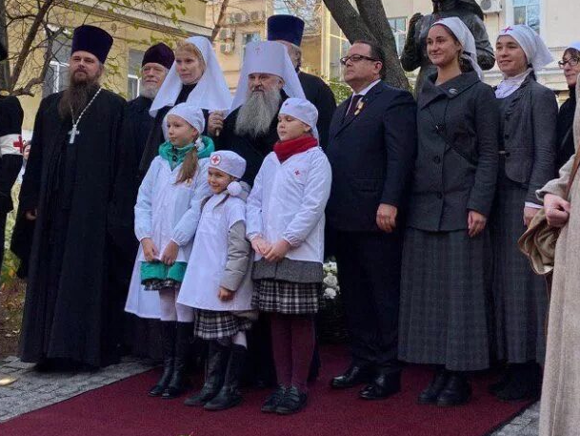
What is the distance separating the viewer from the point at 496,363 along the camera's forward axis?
6079 mm

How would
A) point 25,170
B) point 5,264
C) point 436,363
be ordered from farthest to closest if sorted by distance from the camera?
1. point 5,264
2. point 25,170
3. point 436,363

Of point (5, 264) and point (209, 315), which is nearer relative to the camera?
point (209, 315)

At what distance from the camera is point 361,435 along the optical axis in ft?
16.3

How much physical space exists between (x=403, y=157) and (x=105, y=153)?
7.03 feet

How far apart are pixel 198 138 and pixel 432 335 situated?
189cm

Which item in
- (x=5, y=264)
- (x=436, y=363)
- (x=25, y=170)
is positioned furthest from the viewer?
(x=5, y=264)

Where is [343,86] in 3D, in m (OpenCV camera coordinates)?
(1.42, -3.49, 24.96)

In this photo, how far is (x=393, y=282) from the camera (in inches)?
230

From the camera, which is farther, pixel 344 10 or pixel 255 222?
pixel 344 10

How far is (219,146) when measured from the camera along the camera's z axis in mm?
6268

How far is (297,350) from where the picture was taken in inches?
217

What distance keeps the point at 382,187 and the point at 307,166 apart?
0.54 m

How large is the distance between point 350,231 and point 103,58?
227cm

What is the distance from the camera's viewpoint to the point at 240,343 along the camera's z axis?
223 inches

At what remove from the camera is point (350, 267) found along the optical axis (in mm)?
5926

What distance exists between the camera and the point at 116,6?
963 cm

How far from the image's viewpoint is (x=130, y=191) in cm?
651

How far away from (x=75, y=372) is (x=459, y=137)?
3.10m

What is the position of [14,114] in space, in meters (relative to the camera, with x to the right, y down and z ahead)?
(-1.87, -0.70, 6.47)

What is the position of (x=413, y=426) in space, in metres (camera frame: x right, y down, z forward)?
(0.66, 1.11, 5.09)

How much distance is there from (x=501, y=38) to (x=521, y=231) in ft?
3.90
